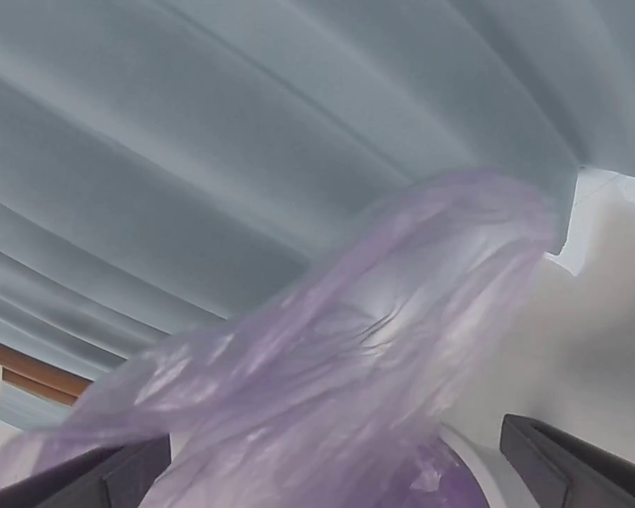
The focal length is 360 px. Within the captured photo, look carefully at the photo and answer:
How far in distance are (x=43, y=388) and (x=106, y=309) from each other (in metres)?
0.250

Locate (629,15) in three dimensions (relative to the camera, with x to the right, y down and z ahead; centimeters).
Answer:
(28.1, -21.9, 21.9)

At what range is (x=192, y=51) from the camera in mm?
346

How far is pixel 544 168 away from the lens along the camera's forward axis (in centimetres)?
36.4

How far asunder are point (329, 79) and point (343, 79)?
2.0cm

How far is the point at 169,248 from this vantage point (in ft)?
1.638

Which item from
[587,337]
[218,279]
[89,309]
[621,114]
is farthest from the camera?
[89,309]

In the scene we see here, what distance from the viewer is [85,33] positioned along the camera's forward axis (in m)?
0.301

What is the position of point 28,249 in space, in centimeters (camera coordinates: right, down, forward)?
(-49.0, -0.8, 52.0)

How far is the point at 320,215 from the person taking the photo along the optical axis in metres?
0.424

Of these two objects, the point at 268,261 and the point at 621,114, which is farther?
the point at 268,261

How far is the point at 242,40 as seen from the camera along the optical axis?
322 millimetres

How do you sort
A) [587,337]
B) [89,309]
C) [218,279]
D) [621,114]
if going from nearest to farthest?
1. [621,114]
2. [587,337]
3. [218,279]
4. [89,309]

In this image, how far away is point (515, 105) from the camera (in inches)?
13.18

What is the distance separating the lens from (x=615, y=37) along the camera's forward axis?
21.9 centimetres

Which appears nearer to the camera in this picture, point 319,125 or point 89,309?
point 319,125

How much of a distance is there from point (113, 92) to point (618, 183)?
61.8 cm

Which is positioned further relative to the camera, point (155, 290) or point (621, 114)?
point (155, 290)

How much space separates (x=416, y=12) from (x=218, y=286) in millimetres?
436

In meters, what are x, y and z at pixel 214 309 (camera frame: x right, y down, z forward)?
(-0.157, 0.084, 0.537)

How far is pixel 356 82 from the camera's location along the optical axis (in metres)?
0.299

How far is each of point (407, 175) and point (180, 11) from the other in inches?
12.54

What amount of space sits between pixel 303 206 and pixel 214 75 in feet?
0.577
